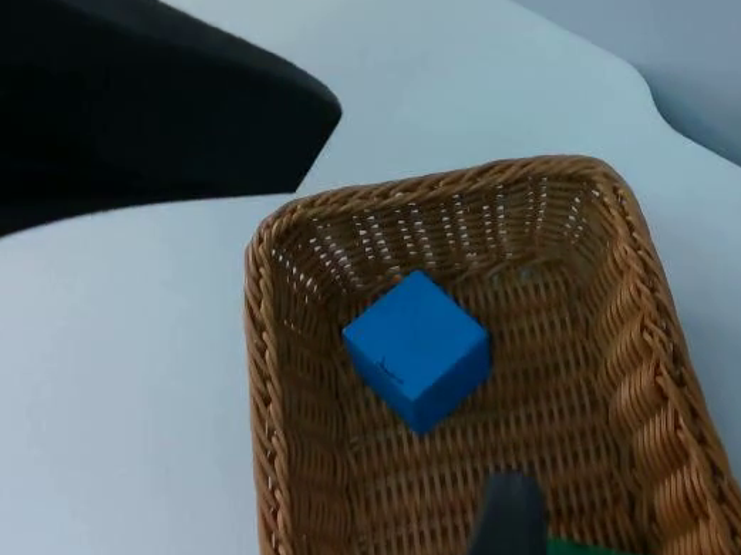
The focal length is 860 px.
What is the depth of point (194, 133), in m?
0.133
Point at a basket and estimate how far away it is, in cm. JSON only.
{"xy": [589, 406], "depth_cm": 43.3}
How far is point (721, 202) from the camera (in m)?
0.495
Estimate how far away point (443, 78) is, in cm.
55.0
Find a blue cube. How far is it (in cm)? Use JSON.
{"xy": [418, 349], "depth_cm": 39.6}
